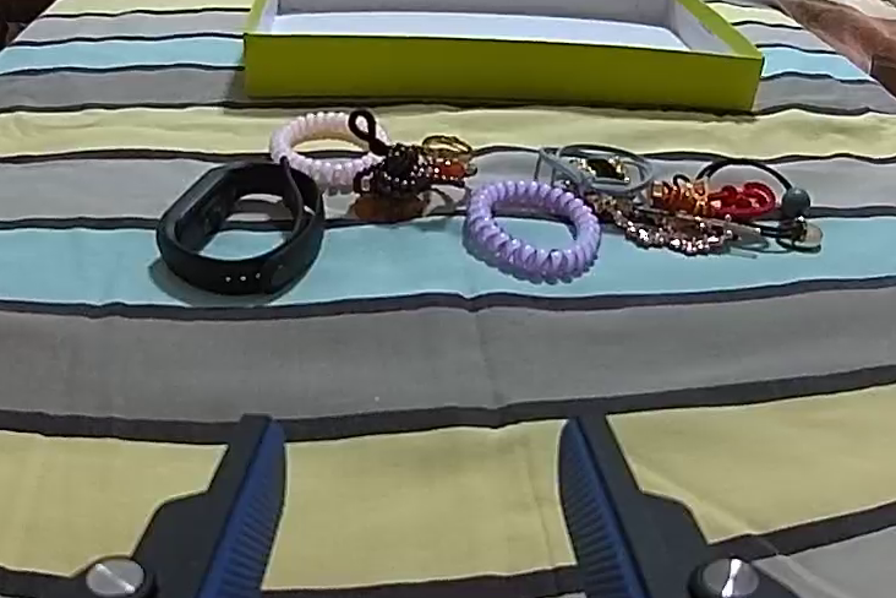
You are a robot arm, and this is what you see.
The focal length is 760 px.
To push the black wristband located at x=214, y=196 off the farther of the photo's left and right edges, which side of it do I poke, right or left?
Left
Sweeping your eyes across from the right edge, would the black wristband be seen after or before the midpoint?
After
